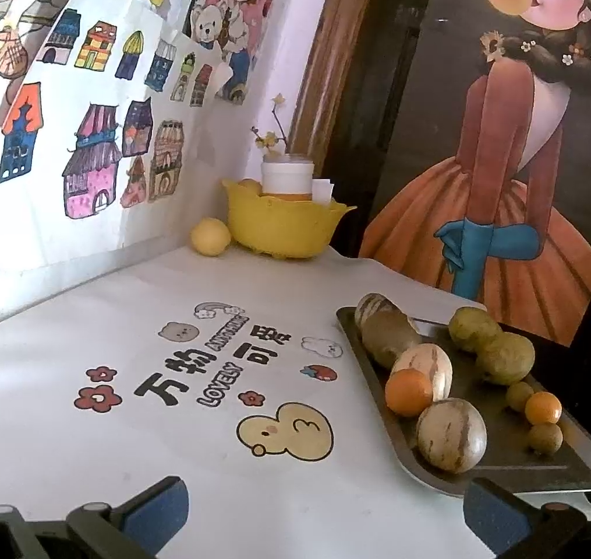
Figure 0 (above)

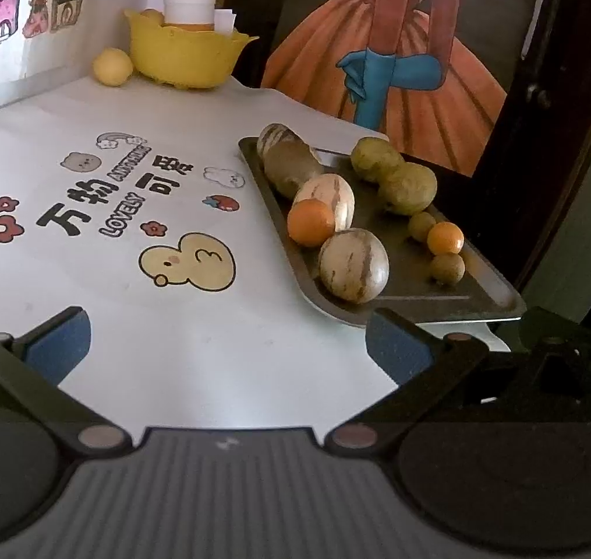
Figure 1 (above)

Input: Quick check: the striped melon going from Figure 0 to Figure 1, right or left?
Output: left
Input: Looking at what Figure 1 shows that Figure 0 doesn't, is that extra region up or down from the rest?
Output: down
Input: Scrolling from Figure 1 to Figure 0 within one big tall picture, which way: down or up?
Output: up
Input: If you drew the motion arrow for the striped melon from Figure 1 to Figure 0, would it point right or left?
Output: right
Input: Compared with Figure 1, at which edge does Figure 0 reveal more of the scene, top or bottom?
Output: top
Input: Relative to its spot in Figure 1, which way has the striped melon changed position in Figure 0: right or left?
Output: right
